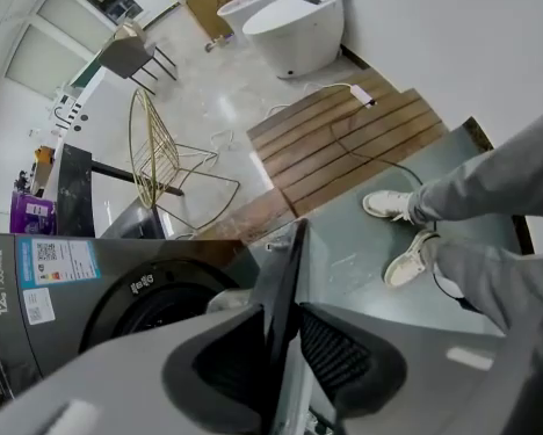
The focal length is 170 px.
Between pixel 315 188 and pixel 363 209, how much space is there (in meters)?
0.25

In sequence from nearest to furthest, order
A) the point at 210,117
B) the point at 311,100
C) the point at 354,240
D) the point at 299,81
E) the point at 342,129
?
1. the point at 354,240
2. the point at 342,129
3. the point at 311,100
4. the point at 299,81
5. the point at 210,117

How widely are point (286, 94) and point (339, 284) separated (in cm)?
124.4

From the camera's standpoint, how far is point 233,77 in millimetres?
1261

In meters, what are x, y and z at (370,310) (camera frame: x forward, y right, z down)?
(0.559, 0.374, 0.353)

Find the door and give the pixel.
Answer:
[292,263]

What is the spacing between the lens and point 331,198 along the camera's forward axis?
2.515 feet

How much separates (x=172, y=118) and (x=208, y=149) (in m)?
0.64

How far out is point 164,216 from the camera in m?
1.27

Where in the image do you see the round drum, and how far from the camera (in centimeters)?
(151, 316), 23.5 centimeters

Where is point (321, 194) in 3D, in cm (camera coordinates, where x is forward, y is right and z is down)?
(78.2, 23.2, -10.8)

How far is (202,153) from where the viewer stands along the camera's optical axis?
123.8 centimetres

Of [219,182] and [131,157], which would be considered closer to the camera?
[131,157]

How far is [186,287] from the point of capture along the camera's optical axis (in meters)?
0.34

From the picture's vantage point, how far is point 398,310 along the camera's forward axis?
1.712ft

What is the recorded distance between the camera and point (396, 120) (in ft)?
2.35

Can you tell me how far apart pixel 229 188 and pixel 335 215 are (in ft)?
2.43

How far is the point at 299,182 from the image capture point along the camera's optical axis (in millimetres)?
821

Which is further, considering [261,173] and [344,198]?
[261,173]
